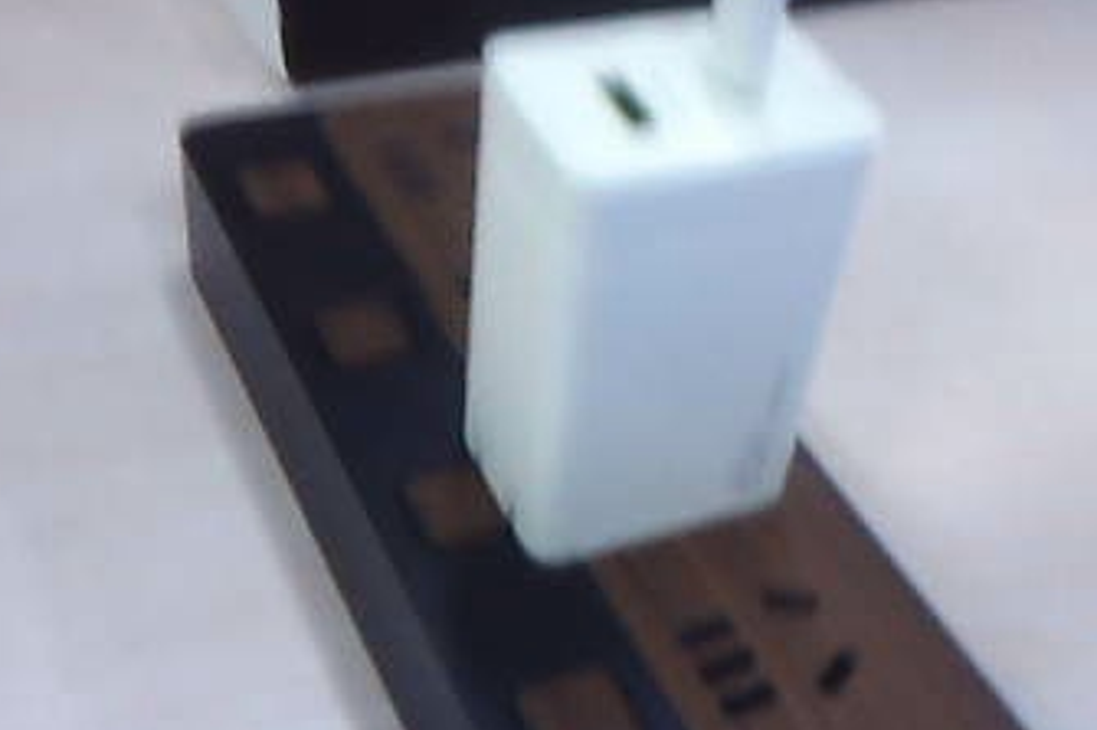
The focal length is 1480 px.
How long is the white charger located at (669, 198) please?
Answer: approximately 73 millimeters
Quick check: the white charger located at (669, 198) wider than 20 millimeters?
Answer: yes
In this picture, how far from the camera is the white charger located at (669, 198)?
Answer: approximately 176 millimeters
